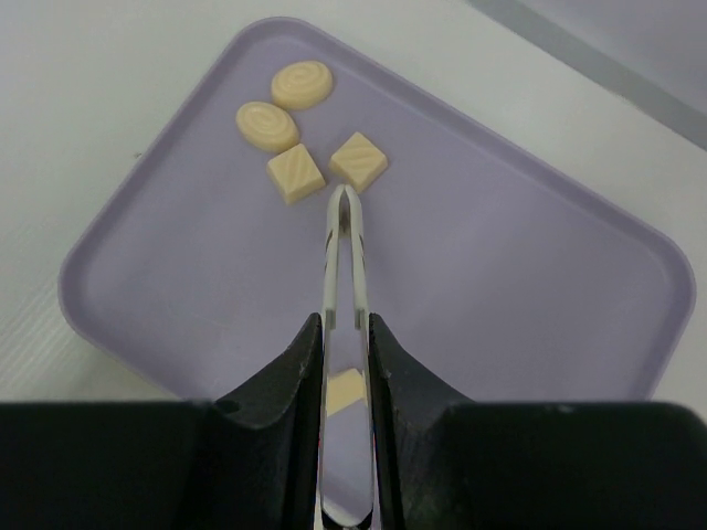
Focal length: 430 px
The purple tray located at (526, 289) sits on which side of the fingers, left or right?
The answer is right.
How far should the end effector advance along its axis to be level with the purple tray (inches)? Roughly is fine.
About 3 inches along the axis.
